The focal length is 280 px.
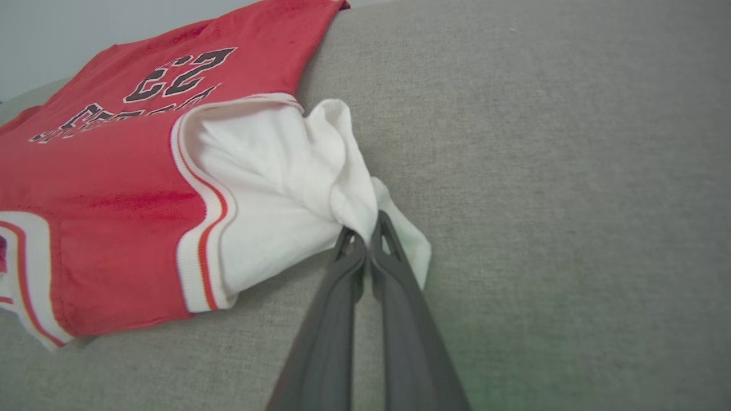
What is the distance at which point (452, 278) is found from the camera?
0.114 meters

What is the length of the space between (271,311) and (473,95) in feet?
0.529

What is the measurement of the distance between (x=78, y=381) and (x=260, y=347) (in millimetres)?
99

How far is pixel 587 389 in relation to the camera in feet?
0.291

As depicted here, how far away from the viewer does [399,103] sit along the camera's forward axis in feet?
0.568

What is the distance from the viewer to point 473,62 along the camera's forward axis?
7.24 inches

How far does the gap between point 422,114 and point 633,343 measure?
13.8 cm

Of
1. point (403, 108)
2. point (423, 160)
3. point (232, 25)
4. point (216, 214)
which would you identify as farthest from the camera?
point (232, 25)

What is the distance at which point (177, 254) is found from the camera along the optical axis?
11.3 centimetres

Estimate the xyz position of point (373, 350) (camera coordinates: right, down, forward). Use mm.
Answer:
(4, 57, 107)

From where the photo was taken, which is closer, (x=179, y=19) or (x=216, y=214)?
(x=216, y=214)

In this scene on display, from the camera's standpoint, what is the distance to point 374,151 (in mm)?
155

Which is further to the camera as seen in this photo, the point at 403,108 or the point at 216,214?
the point at 403,108

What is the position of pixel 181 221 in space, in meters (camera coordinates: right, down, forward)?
(-0.082, 0.008, 0.124)

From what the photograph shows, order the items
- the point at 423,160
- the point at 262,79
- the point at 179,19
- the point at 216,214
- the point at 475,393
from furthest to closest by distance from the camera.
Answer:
the point at 179,19, the point at 262,79, the point at 423,160, the point at 216,214, the point at 475,393

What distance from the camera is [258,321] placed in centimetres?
12.1

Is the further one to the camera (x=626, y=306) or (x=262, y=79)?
(x=262, y=79)

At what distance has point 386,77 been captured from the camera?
0.191m

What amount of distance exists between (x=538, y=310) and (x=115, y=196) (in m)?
0.187

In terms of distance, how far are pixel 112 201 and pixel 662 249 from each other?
238 mm

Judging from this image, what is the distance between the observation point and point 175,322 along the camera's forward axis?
0.420 ft

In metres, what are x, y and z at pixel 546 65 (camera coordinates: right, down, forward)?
(0.114, -0.086, 0.171)

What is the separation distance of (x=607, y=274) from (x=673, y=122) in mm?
97
